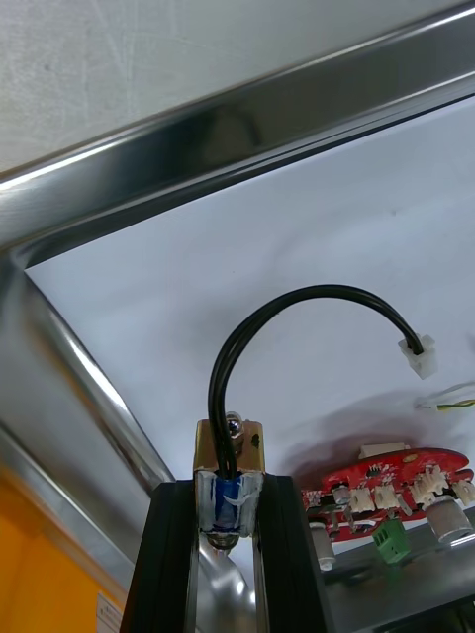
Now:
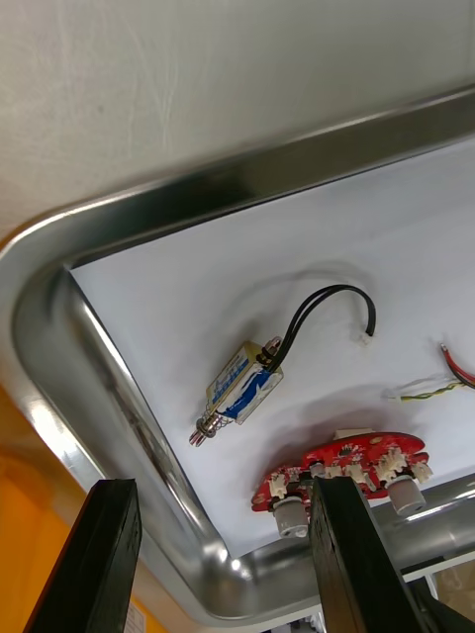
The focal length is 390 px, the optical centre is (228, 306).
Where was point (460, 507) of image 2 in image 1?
out of view
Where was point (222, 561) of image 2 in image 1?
[238, 593]
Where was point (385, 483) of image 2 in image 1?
[422, 505]
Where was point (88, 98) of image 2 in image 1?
[29, 53]
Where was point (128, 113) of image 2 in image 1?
[80, 70]
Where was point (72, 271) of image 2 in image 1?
[28, 271]
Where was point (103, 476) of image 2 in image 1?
[82, 511]
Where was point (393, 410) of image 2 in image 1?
[428, 421]
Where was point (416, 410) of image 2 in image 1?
[456, 421]
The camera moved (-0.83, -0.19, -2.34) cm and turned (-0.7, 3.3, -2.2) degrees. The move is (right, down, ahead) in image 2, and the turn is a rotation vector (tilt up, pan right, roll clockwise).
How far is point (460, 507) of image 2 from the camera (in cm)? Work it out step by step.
In image 1: out of view, so can't triangulate
Estimated depth ≈ 23.7 cm
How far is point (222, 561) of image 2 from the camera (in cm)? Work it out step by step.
In image 1: (238, 593)
Lens distortion: small
With the camera's turn undone = (238, 593) rotated by (0.7, -3.3, 2.2) degrees = (205, 586)
Parallax in y = 586 − 561 = 25 px
Pixels from centre = 586 − 306 = 280 px
Depth = (focal length × move down − pixels from centre × move ahead) / parallax = (390 × (-0.19) − 280 × (-2.34)) / 25 = (-74.1 − (-655.2)) / 25 = 581.1 / 25 = 23.2 cm
